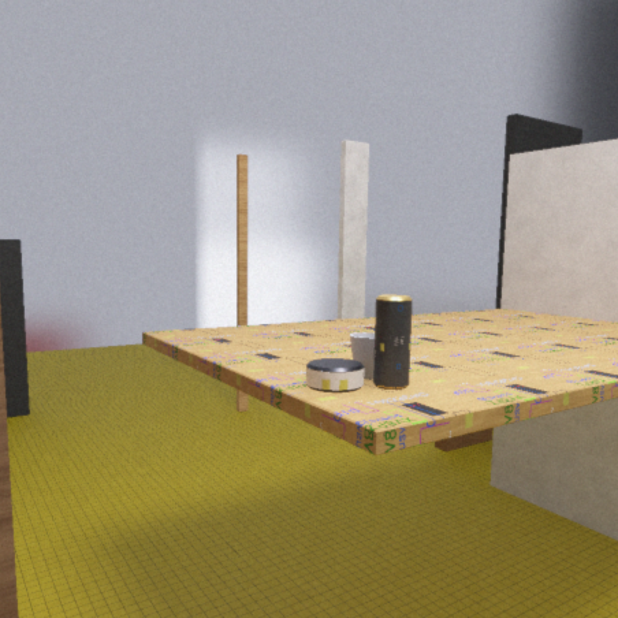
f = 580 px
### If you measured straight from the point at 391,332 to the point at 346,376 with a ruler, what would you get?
Around 8.9 centimetres.

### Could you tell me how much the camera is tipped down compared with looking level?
Around 6 degrees.

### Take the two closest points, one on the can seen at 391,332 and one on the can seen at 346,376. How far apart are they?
Around 1.5 centimetres.

